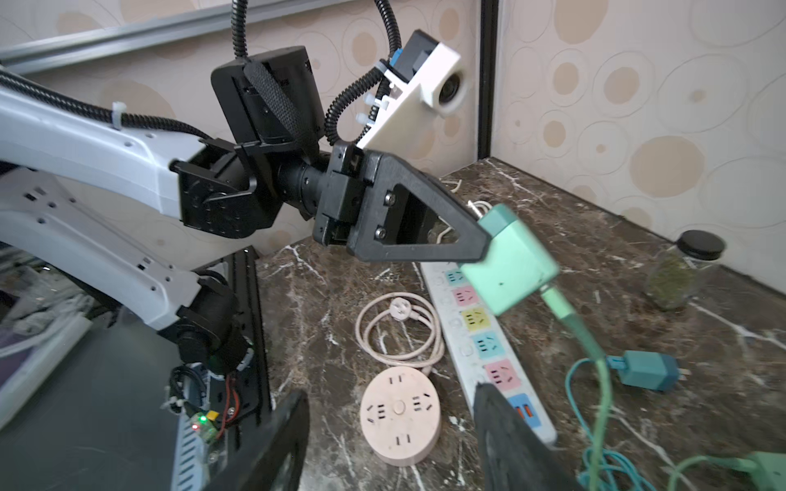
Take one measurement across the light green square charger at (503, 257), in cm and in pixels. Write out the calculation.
Real size ~ 4.0 cm
Endpoints: (471, 283), (533, 234)
Size in pixels = sqrt((533 - 471)**2 + (283 - 234)**2) = 79 px
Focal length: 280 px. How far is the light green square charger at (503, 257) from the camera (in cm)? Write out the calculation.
Distance from the camera = focal length * real size / size in pixels = 280 * 4.0 / 79 = 14.2 cm
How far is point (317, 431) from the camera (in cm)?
36.8
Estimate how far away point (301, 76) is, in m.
0.201
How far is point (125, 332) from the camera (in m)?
0.556
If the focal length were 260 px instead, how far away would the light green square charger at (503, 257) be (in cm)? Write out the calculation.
Distance from the camera = focal length * real size / size in pixels = 260 * 4.0 / 79 = 13.2 cm
